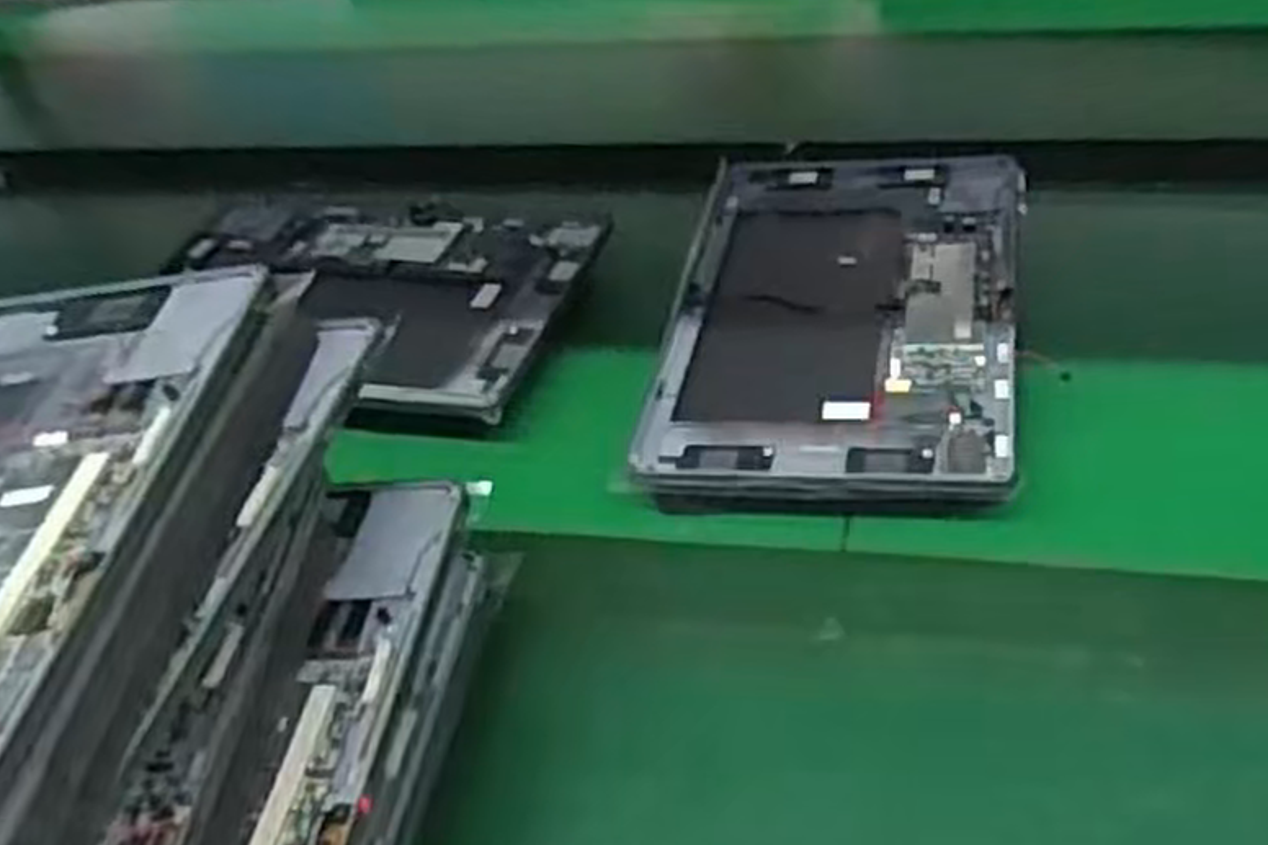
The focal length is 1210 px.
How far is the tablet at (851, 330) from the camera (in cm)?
61.1
